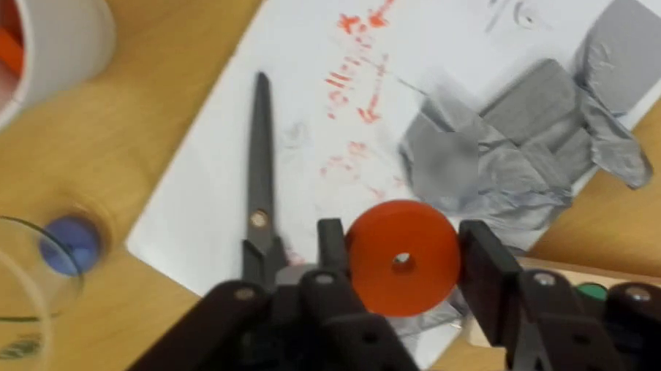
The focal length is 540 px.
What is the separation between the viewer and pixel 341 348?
0.094 m

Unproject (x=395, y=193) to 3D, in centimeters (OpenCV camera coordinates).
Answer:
(3.7, 0.5, 31.1)

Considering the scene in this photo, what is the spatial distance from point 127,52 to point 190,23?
0.132 ft

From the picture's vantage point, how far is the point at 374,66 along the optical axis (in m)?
0.292

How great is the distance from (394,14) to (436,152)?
0.077m

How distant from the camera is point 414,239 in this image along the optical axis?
0.527 ft

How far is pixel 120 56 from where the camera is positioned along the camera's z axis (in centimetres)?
29.8

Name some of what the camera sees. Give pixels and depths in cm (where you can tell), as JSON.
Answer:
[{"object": "blue ring", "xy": [72, 245]}, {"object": "orange block", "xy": [403, 226], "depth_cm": 16.0}]

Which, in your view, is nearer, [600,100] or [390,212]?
[390,212]

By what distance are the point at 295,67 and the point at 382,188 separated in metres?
0.085

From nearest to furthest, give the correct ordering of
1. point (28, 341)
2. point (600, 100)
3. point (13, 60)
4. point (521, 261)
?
point (13, 60)
point (600, 100)
point (521, 261)
point (28, 341)

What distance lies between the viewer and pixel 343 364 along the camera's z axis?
91 mm

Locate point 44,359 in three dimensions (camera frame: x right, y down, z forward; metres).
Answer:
(-0.191, 0.116, 0.350)

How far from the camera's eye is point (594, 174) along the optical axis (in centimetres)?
30.9

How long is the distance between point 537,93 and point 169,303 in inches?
9.89

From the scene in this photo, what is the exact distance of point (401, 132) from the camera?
30.2cm

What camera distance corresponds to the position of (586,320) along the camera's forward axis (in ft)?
0.346

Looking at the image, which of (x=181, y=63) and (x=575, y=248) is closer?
(x=181, y=63)
